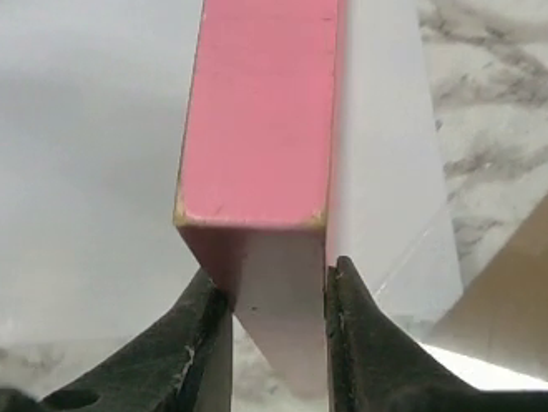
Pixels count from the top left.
Camera distance of the spot at pixel (x=5, y=148)? (Unit: cm) Round it. Digits only. -> 47
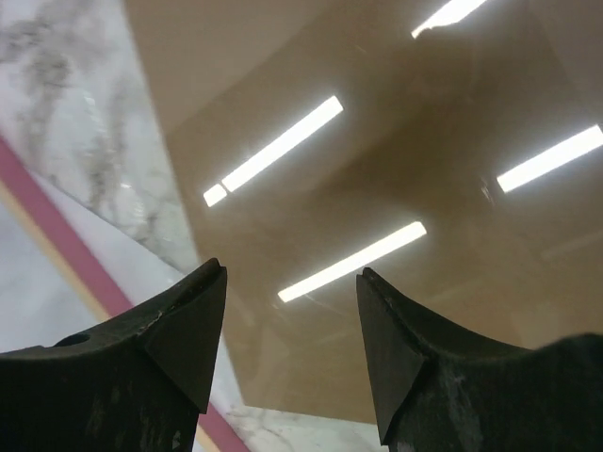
Camera distance of the spot at pixel (x=201, y=30)? (Unit: cm) Round it. Digits only. -> 18
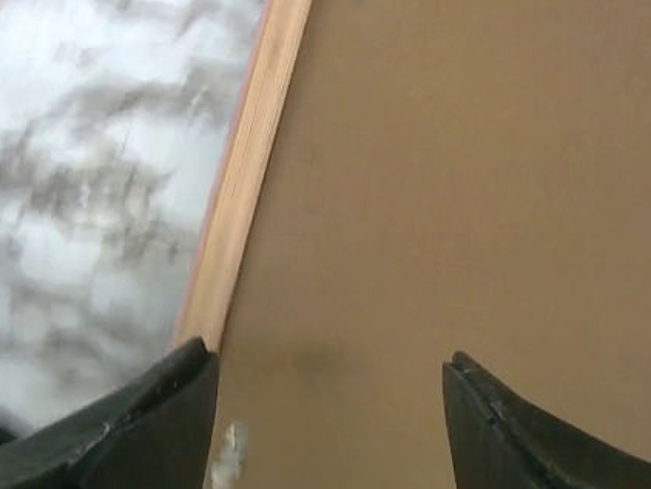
Camera distance of the spot at pixel (x=483, y=87)? (Unit: cm) Round it. Digits only. -> 26
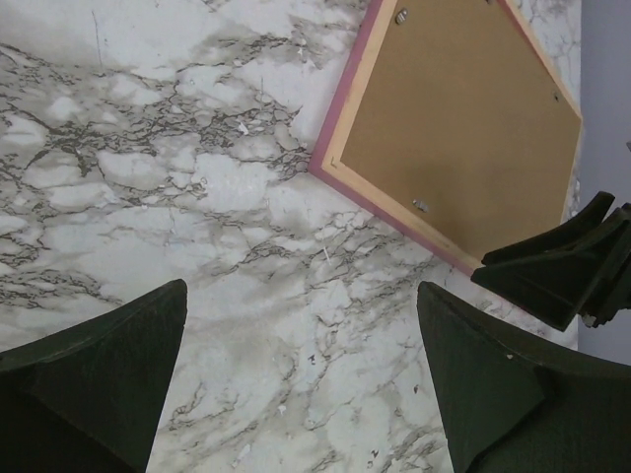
Camera distance of the spot at pixel (x=243, y=297)? (Unit: cm) Round it. Digits only. -> 29
